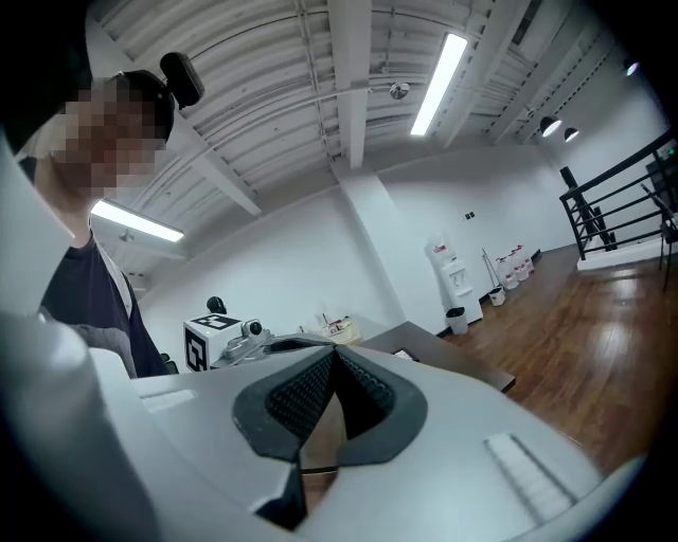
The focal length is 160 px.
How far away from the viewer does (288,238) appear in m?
2.31

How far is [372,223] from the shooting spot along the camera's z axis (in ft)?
6.63

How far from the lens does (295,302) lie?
219.2 centimetres

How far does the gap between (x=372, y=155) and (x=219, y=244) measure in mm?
2939

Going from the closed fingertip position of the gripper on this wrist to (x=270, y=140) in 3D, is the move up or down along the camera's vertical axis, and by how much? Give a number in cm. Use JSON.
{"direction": "up", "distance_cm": 156.9}

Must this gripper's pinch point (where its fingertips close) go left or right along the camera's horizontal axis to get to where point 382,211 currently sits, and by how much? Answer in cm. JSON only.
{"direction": "right", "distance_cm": 61.5}

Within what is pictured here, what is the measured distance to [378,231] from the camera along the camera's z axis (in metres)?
2.00

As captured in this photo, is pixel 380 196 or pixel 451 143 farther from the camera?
pixel 451 143

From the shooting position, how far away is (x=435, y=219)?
223.3 cm

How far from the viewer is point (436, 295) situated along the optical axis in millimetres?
1854

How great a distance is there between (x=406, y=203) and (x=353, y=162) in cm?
101.8

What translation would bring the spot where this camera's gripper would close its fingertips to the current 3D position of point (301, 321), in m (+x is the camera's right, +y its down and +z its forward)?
(-0.501, 0.702, 2.048)

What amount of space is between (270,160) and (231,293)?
80.68 inches

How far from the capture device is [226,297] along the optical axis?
7.354ft

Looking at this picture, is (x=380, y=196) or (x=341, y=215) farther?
(x=341, y=215)

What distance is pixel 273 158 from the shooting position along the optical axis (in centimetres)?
178.5

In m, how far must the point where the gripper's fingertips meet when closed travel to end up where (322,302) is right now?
2.12

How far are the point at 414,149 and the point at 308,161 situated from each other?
187.5 cm

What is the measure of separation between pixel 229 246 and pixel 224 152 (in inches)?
57.16

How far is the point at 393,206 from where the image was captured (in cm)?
202.9

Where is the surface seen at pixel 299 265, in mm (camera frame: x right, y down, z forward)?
(-548, -37, 2253)

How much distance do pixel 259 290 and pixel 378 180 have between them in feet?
7.82

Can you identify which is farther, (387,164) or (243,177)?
(387,164)

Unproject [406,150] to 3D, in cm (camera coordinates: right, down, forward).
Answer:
(120.1, -204.5, 230.1)

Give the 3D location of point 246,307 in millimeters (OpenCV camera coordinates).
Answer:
(-1391, 609, 2212)
